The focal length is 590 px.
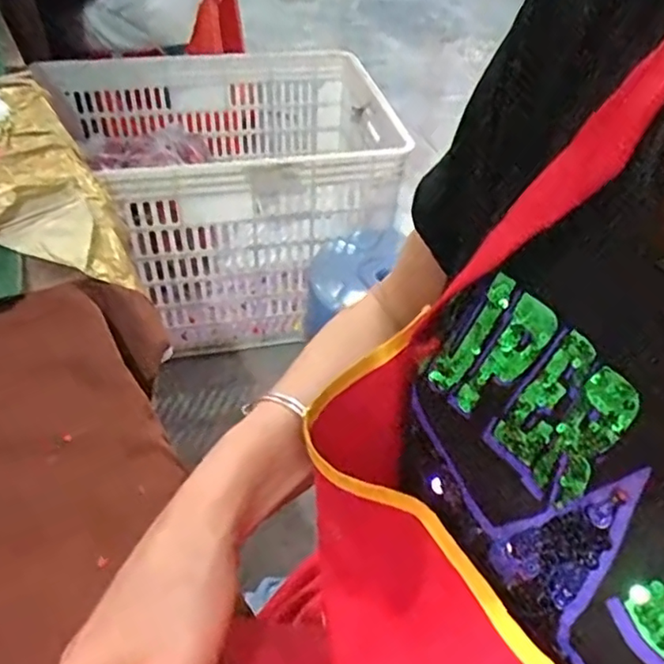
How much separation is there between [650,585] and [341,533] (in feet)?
0.40

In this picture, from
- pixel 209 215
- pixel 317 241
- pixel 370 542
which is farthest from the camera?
pixel 317 241

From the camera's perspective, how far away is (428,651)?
0.21m

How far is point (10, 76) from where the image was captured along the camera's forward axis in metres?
0.79

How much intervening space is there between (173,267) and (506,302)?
2.959 feet

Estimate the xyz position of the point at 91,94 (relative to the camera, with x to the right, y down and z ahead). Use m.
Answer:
(-0.498, -0.492, 1.227)

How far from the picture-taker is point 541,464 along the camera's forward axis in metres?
0.18

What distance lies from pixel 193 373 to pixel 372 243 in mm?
432

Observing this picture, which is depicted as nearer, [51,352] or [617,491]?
[617,491]

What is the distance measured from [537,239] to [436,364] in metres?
0.06

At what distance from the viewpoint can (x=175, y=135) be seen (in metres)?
1.22

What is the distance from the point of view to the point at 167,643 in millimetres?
225

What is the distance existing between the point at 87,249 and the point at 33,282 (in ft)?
0.18

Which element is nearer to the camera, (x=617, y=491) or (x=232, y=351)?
(x=617, y=491)

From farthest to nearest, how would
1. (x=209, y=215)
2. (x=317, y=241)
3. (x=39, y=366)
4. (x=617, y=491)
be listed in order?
(x=317, y=241) > (x=209, y=215) > (x=39, y=366) > (x=617, y=491)

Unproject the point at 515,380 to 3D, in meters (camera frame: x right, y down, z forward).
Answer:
(0.059, 0.016, 0.191)

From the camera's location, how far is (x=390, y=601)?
222 millimetres

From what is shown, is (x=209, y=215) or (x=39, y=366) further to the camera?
(x=209, y=215)

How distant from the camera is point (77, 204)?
1.981ft

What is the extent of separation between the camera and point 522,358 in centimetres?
19.0

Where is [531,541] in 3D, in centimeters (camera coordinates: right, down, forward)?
(5.9, 6.2, 17.7)

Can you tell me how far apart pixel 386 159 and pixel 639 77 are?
0.85m

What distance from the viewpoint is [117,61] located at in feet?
4.09
